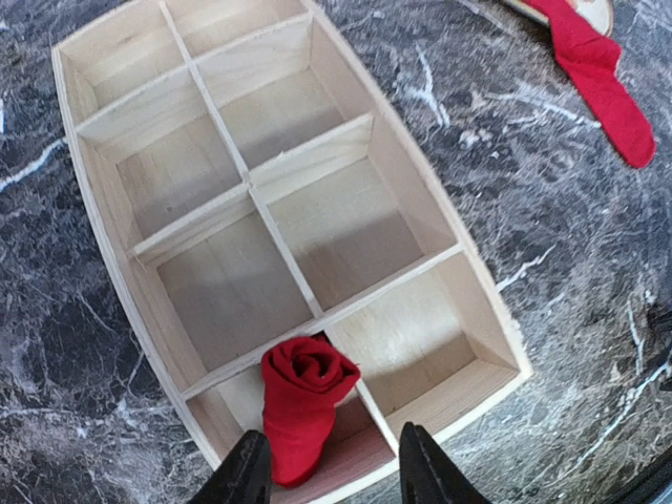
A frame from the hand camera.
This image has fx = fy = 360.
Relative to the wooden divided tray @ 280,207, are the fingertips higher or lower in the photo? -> lower
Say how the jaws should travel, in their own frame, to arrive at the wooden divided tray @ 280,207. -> left: 3.0 cm; up: 2.4 cm; forward: 14.1 cm
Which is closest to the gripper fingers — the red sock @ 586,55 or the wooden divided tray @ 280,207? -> wooden divided tray
